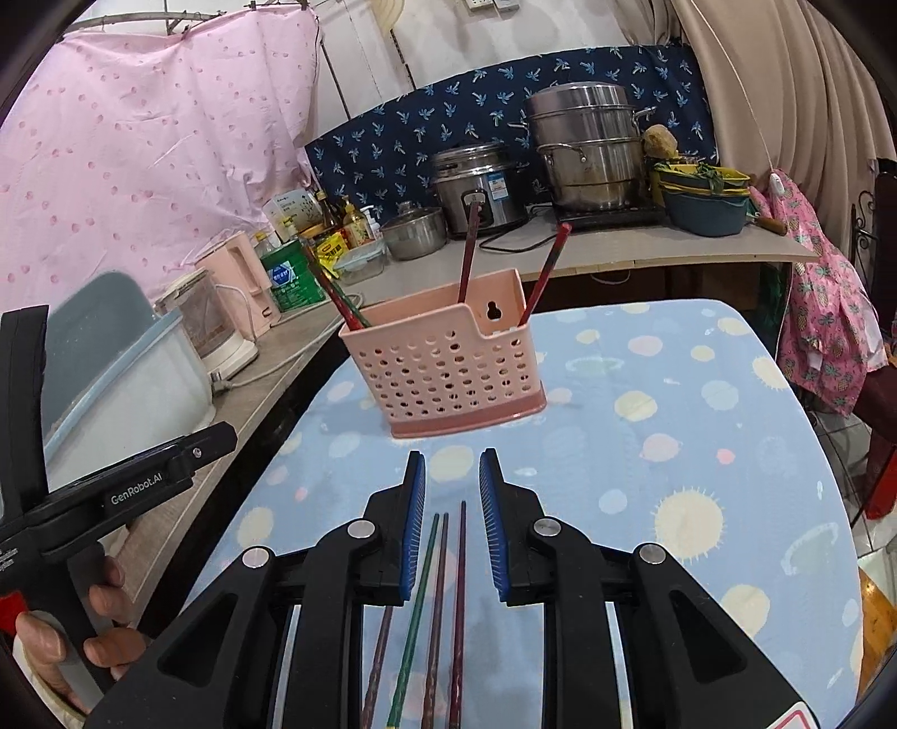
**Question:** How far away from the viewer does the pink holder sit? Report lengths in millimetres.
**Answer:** The pink holder is at a depth of 342 millimetres.

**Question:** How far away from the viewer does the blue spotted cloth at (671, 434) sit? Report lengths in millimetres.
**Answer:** The blue spotted cloth at (671, 434) is at a depth of 283 millimetres.

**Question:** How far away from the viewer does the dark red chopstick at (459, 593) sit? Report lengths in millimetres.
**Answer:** The dark red chopstick at (459, 593) is at a depth of 235 millimetres.

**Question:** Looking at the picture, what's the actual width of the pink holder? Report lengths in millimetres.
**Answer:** For the pink holder, the width is 178 millimetres.

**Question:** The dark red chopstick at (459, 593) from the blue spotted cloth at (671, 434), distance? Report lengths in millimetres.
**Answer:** The straight-line distance between the dark red chopstick at (459, 593) and the blue spotted cloth at (671, 434) is 240 millimetres.

